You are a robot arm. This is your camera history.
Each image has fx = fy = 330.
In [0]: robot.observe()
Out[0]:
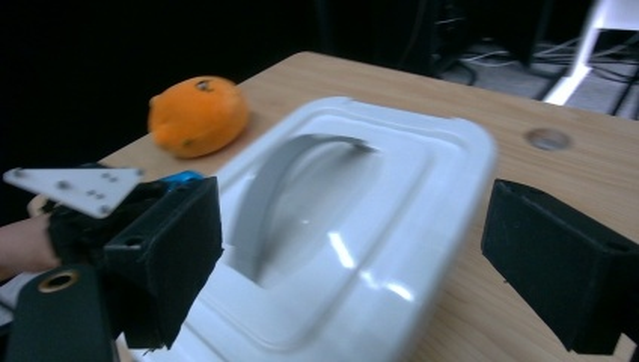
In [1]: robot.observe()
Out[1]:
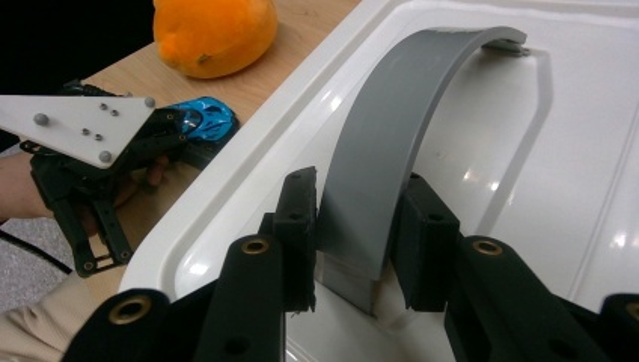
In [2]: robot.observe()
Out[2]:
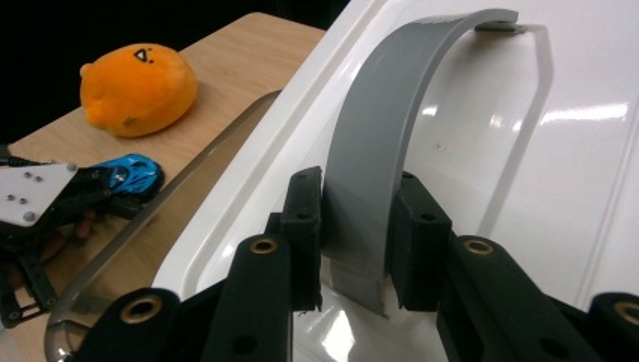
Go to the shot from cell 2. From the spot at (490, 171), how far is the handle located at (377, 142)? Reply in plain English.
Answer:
Straight line: 0.066 metres.
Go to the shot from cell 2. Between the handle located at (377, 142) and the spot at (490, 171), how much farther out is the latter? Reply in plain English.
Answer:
The spot at (490, 171) is farther by 0.040 metres.
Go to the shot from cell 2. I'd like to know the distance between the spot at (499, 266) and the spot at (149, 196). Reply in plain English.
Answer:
Straight line: 0.395 metres.
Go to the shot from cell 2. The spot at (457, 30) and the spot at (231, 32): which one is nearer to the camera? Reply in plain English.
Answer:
The spot at (457, 30) is closer.
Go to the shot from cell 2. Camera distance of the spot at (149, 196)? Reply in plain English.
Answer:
About 0.383 metres.
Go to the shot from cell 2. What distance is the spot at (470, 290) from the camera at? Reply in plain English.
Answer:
0.061 metres.
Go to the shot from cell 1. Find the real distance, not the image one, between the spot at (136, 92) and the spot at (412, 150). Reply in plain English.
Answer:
Approximately 0.445 metres.
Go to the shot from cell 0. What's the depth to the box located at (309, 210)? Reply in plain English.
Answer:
I'd estimate 0.202 metres.
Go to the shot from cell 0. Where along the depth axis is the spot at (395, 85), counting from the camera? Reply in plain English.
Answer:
The camera is 0.577 metres from the spot at (395, 85).
